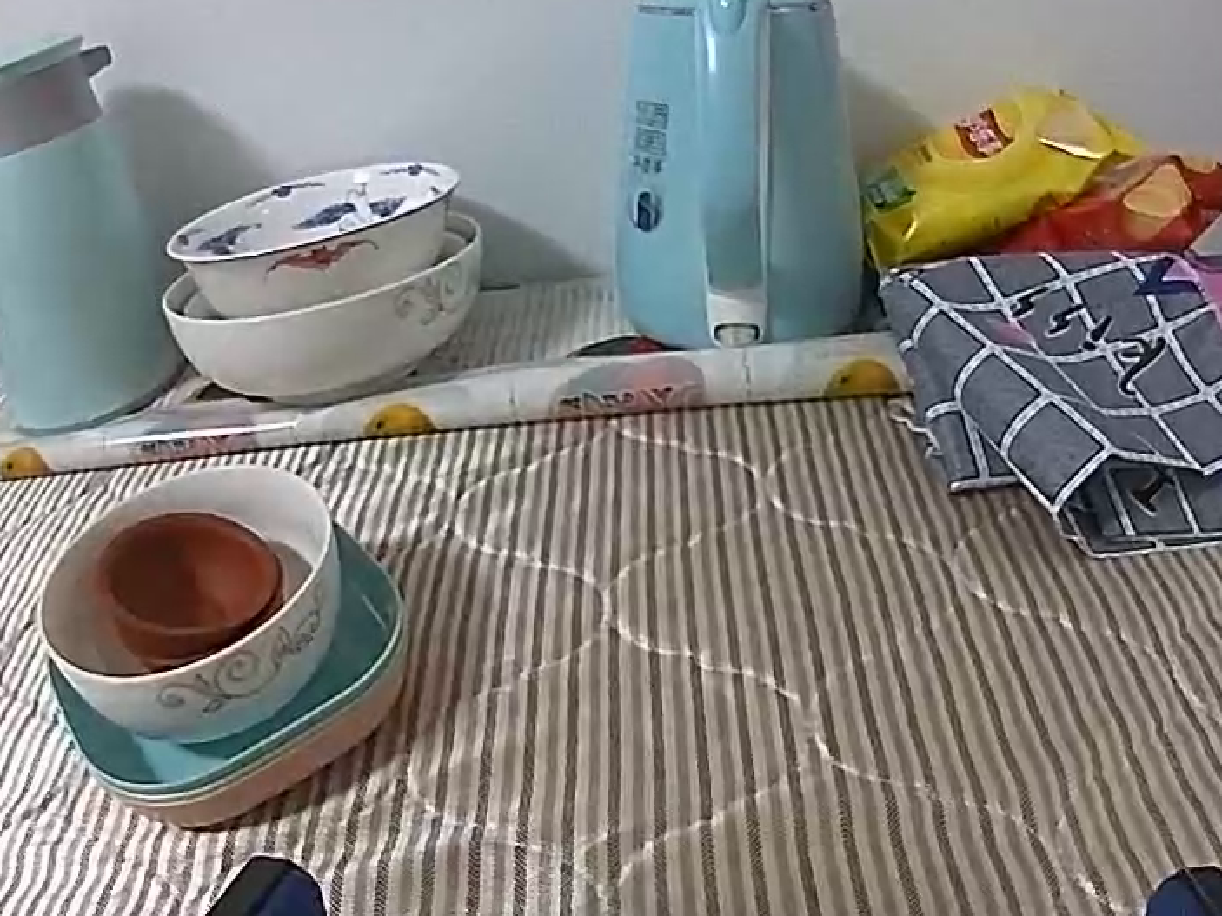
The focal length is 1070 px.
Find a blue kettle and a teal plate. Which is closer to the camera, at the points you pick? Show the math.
Blue kettle: at (737, 190), depth ≈ 48.4 cm
Teal plate: at (150, 770), depth ≈ 33.5 cm
Compare the depths: 33.5 < 48.4
Closer to the camera: teal plate
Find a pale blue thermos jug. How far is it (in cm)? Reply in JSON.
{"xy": [72, 275], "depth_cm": 53.6}
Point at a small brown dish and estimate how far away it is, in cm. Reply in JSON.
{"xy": [188, 581], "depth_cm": 38.1}
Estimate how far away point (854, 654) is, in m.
0.423
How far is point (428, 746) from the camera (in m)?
0.390
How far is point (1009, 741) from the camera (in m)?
0.388
